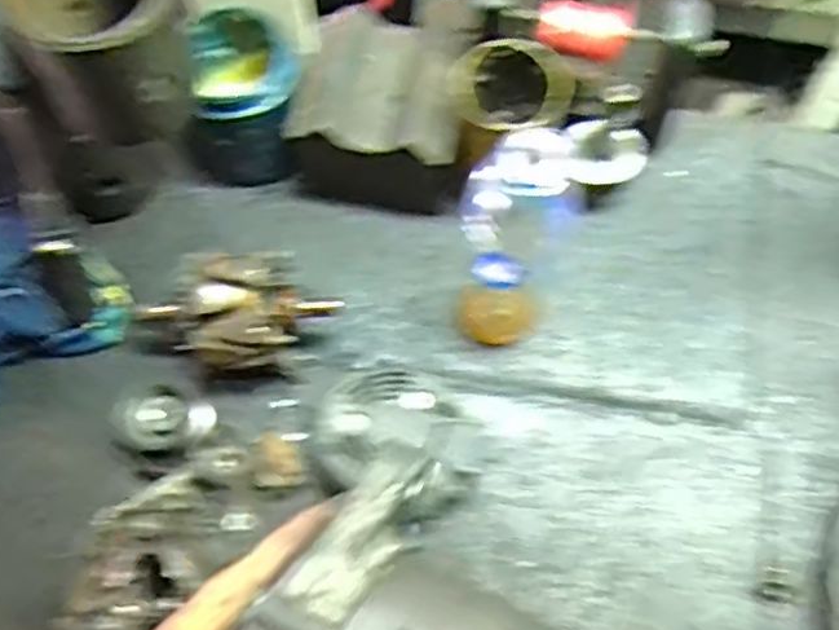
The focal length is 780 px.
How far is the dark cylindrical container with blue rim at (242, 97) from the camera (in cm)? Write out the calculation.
Endpoints: (243, 8), (242, 186)
Real span ~ 14.4 cm
Apparent span = sqrt((243 - 242)**2 + (186 - 8)**2) = 178 px
Depth = focal length * real span / apparent span = 780 * 14.4 / 178 = 63.1 cm
